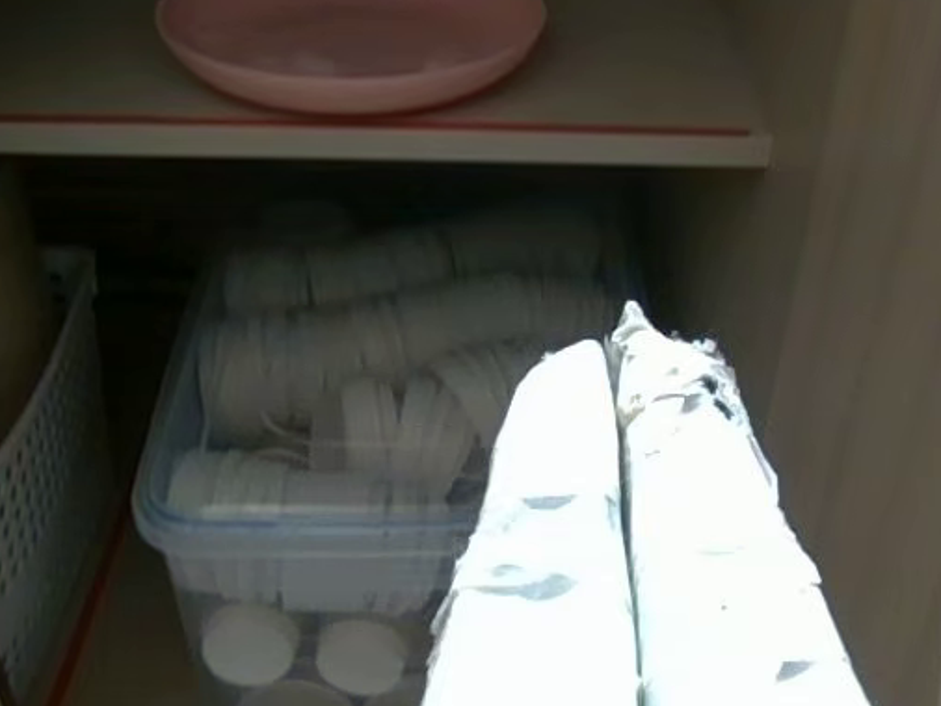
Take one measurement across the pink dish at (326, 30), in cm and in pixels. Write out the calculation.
True span ~ 19.4 cm
Edges: (159, 30), (542, 30)
Apparent span = 542 - 159 = 383 px
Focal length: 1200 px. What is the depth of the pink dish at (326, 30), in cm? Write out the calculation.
Depth = focal length * true span / apparent span = 1200 * 19.4 / 383 = 60.8 cm
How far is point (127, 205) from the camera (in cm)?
96.8
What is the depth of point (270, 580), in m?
0.677
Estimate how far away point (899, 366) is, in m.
0.410
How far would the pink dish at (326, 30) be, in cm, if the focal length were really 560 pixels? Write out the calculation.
Depth = focal length * true span / apparent span = 560 * 19.4 / 383 = 28.4 cm
